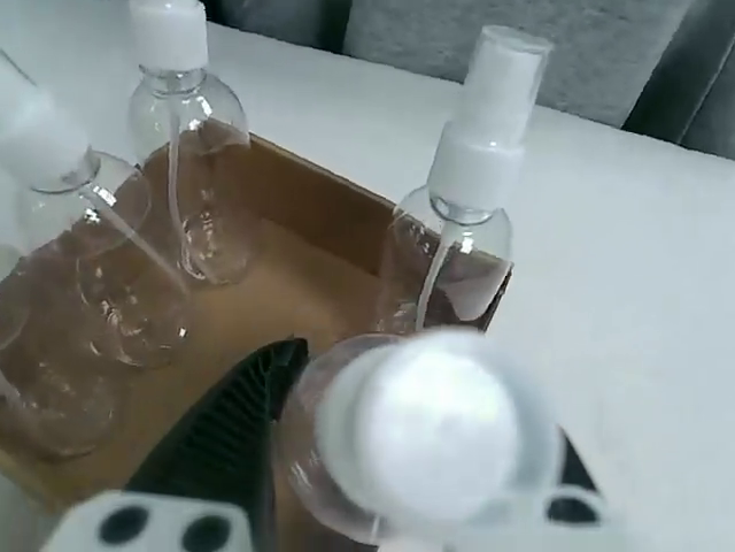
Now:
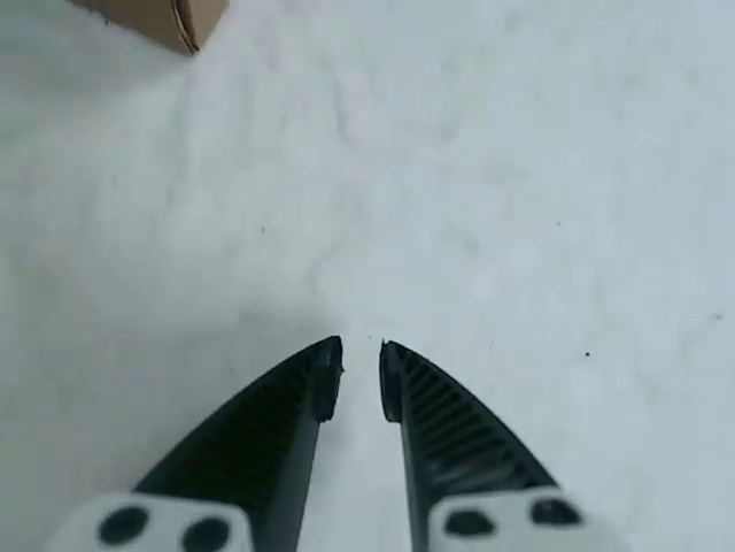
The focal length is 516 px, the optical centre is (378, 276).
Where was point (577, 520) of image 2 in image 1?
on the gripper
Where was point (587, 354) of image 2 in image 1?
out of view
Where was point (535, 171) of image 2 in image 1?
out of view
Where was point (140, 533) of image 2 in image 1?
on the gripper
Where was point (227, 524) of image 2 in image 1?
on the gripper
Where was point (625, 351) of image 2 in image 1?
out of view
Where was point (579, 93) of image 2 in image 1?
out of view
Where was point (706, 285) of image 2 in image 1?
out of view
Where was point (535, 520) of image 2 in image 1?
on the gripper
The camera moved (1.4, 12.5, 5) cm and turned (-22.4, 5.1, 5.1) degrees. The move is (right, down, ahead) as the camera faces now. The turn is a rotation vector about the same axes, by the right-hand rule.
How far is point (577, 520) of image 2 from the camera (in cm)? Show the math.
In image 1: it moves with the camera, so can't triangulate
Depth ≈ 7.7 cm
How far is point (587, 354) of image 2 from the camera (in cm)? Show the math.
In image 1: out of view, so can't triangulate
Depth ≈ 18.4 cm
